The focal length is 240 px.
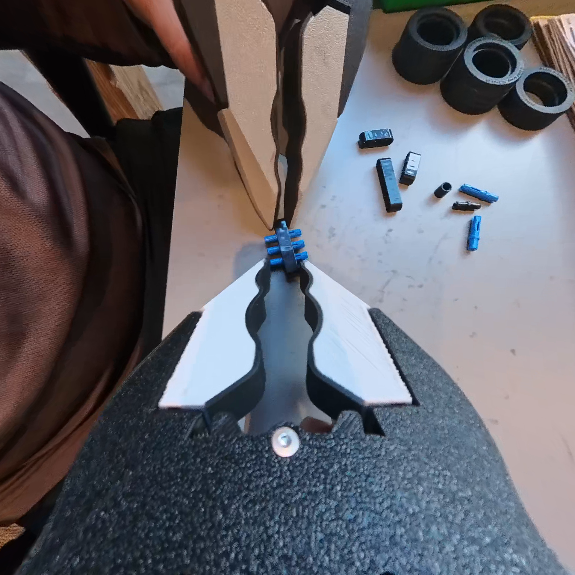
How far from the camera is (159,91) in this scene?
99.2cm

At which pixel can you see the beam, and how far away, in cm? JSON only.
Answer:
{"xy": [286, 249], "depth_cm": 14.6}

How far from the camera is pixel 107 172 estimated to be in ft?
0.823

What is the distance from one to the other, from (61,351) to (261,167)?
0.583 ft

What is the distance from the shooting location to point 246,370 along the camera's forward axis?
7.1 centimetres

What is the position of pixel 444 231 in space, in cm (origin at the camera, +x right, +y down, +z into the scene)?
(10.5, -3.8, 16.2)

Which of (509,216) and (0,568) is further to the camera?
(0,568)

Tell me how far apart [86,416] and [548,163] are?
0.404 meters

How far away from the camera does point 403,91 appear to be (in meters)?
0.186

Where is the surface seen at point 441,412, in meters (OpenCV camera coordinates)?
(0.039, 0.032, 0.061)

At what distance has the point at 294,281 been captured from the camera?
0.502 feet

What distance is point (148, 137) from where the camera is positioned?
0.281m

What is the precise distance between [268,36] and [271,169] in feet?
0.169

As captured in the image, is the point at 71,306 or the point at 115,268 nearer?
the point at 71,306

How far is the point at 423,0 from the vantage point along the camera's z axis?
7.76 inches

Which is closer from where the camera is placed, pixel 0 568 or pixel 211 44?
pixel 211 44

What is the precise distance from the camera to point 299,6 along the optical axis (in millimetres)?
115

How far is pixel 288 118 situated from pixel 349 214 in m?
0.068
